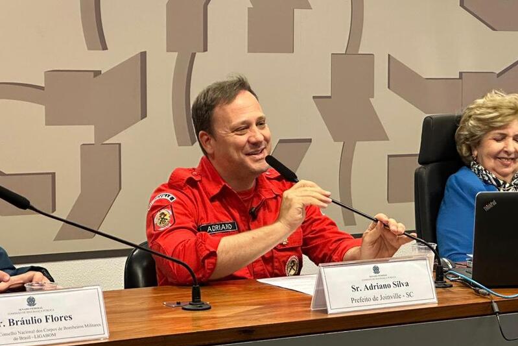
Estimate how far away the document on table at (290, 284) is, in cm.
392.9
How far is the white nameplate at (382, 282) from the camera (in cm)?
356.2
